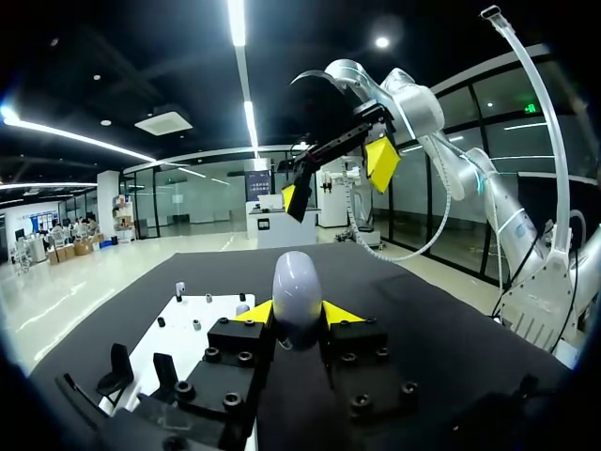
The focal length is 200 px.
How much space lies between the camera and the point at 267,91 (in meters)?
2.595

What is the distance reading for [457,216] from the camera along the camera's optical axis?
1.919 m

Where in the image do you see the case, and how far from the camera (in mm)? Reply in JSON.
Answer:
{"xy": [299, 281], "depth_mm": 106}

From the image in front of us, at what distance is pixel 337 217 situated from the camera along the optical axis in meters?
4.660

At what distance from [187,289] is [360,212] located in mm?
3182

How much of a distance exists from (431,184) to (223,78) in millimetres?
3334

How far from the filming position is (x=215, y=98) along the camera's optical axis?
8.300 feet

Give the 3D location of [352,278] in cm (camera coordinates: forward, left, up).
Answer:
(39.8, -10.4, -10.4)

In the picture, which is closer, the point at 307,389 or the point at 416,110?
the point at 307,389

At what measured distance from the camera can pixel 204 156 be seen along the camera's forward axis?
4.556 m

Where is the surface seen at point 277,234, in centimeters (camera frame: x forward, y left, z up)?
(251.8, 32.9, -7.1)

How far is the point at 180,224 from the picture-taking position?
4.588m

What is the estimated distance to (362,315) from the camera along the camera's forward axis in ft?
0.855

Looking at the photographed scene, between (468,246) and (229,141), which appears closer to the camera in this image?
(468,246)

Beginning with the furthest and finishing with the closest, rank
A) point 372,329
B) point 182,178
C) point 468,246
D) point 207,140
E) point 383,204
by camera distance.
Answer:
point 182,178 > point 207,140 > point 383,204 > point 468,246 > point 372,329

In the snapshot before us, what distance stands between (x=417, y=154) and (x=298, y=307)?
126.57 inches

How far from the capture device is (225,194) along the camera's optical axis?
4737 mm

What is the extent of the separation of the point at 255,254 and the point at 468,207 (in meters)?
2.427
